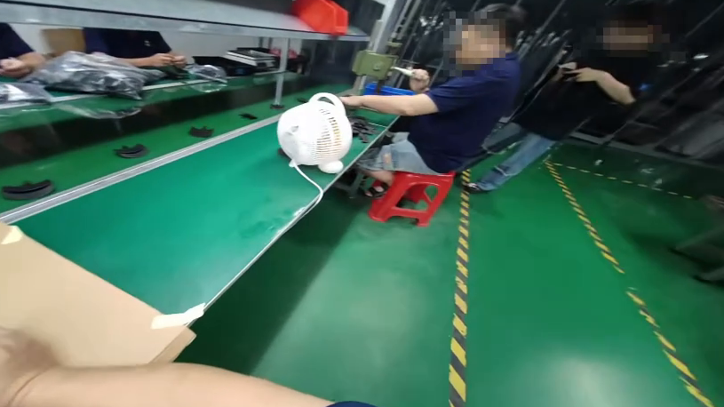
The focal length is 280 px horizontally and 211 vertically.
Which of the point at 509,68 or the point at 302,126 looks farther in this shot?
the point at 509,68

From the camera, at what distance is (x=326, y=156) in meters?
0.737

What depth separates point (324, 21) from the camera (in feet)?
3.655

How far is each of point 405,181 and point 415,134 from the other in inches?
14.11

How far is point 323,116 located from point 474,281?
5.093 ft

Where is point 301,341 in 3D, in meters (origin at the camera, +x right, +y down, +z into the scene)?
(-0.228, 0.683, 1.000)

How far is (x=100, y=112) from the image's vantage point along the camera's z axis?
94.2 cm

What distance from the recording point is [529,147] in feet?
7.629

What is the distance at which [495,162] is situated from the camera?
2566mm

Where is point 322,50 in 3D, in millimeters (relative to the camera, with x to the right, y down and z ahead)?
(-706, -3451, 4780)

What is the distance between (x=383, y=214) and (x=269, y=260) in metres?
0.946

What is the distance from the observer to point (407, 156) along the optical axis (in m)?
1.564

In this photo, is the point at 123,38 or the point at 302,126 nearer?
the point at 302,126

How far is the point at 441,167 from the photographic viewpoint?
1.688m

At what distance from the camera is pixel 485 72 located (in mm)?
1261

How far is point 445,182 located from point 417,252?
1.853 feet

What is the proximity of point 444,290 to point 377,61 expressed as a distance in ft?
4.960

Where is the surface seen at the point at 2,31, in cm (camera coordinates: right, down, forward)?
(-136.7, -88.2, 80.2)

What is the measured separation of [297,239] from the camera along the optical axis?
4.382 ft

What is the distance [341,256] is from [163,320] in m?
1.094
